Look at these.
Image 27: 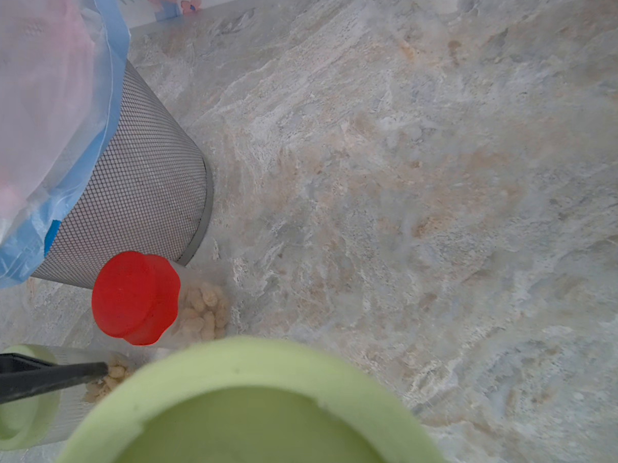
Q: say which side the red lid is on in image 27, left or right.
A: left
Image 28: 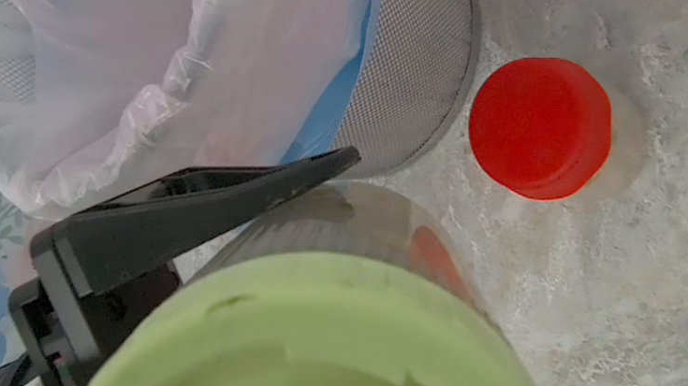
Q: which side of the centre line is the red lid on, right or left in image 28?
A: right
